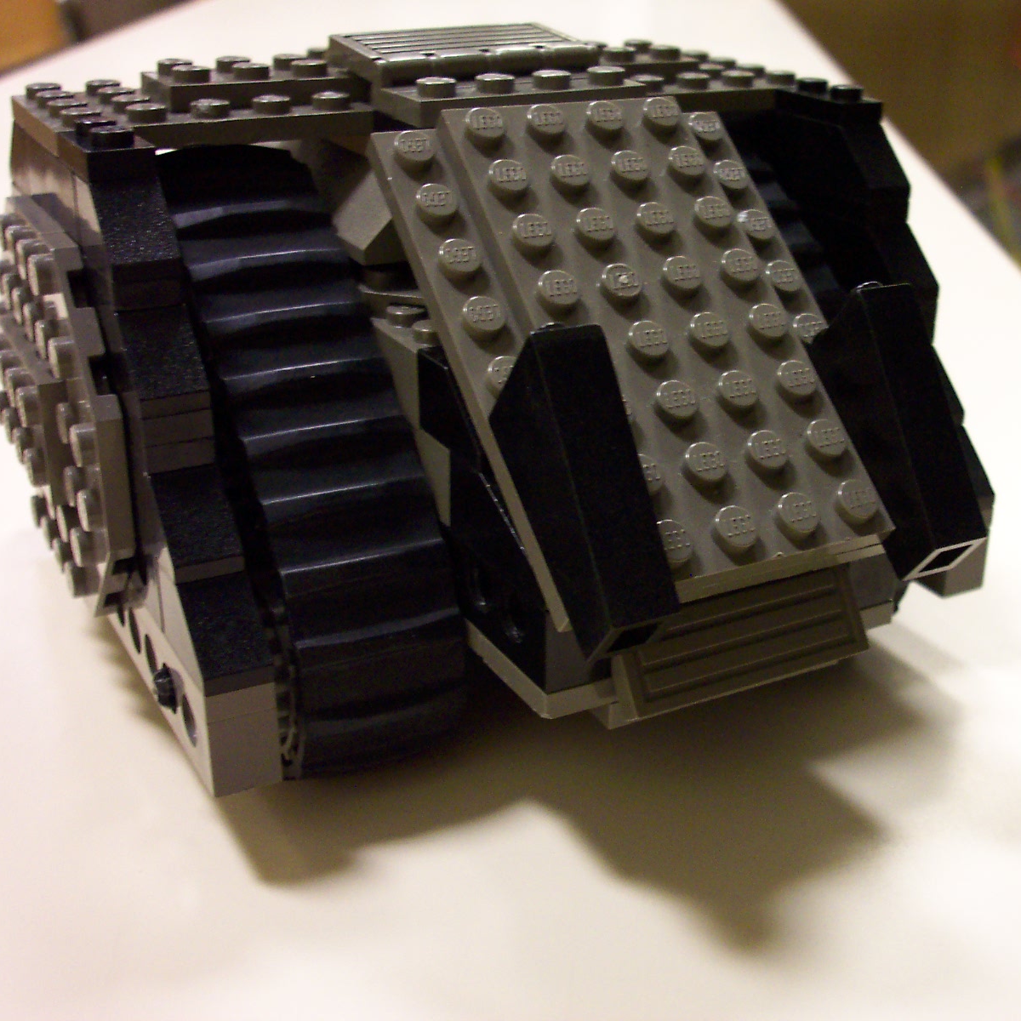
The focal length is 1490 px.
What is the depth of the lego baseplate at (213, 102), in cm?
20.0
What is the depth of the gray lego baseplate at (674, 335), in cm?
17.1
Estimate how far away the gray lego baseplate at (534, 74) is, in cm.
21.8
